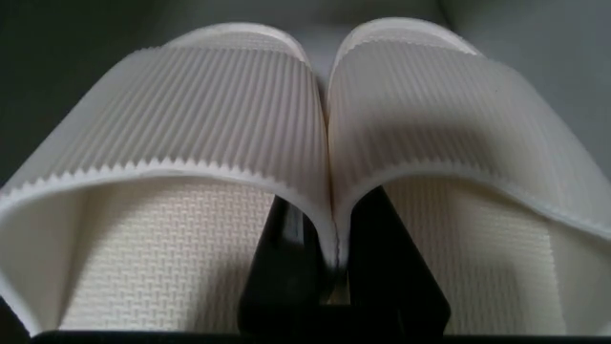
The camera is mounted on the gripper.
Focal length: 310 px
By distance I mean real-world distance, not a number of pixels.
Pixel column 190, row 17 and pixel column 55, row 107 sit about 0.121 metres from each other.
From pixel column 134, row 30 to pixel column 47, row 103 it is 0.086 metres.
The range offset of pixel column 190, row 17 beyond pixel column 55, row 107 is 0.051 metres.
Looking at pixel column 134, row 30 and pixel column 47, row 103, what sits nearer the lens is pixel column 47, row 103.
